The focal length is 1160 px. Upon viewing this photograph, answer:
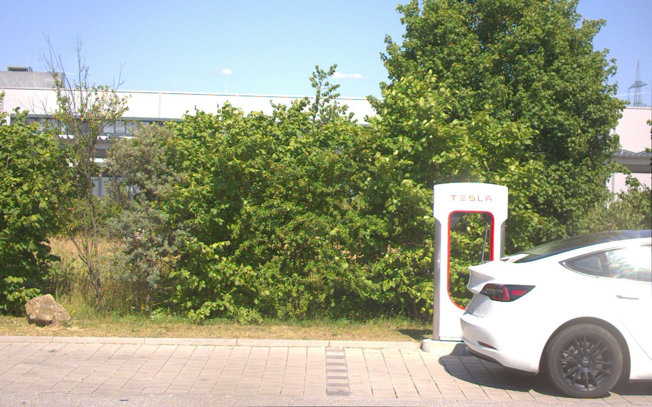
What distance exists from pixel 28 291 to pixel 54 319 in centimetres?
172

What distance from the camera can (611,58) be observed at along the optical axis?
18.5m

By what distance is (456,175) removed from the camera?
48.4 ft

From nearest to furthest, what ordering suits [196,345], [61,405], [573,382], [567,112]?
[61,405], [573,382], [196,345], [567,112]

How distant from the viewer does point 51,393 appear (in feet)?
32.3

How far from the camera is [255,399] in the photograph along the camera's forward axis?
9.75m

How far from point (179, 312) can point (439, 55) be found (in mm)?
5703

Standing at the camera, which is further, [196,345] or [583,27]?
[583,27]

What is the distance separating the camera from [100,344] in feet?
41.5

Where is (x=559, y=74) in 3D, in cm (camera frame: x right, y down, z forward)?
(357, -188, 1762)

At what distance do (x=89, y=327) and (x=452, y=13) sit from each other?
7.18 metres

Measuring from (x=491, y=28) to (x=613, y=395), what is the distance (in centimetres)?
896

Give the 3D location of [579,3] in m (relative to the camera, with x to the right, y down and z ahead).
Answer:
(3.79, -2.89, 17.28)

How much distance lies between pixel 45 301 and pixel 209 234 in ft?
7.73

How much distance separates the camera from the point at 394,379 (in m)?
10.9

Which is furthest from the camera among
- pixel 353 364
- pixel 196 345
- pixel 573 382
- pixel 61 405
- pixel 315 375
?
pixel 196 345

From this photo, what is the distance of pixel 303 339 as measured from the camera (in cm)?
1318

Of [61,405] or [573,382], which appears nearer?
[61,405]

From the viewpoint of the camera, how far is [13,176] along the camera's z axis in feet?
49.4

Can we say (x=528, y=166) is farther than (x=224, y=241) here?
Yes

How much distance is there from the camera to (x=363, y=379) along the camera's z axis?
35.7ft

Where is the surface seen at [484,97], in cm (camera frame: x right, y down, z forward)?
(239, -151, 1734)

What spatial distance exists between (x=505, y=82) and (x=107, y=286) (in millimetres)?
6306
